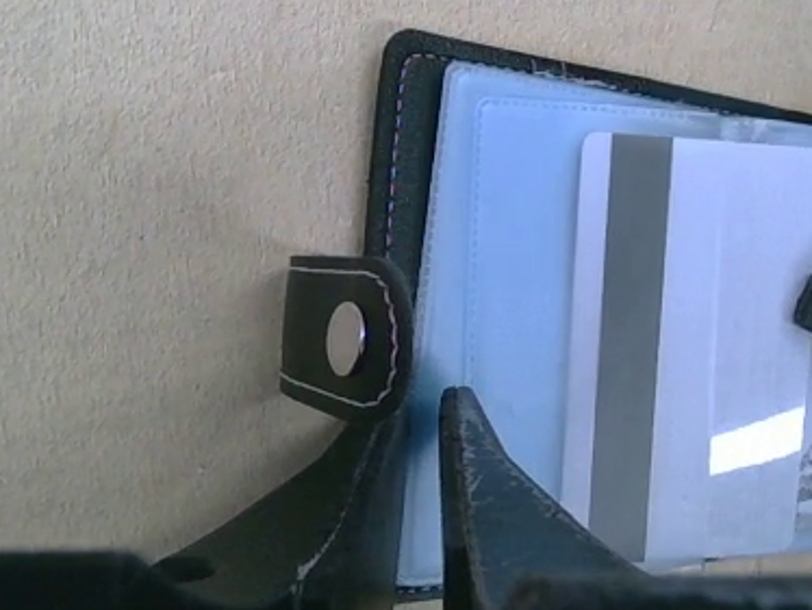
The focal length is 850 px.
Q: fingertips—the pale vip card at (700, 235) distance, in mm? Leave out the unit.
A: 67
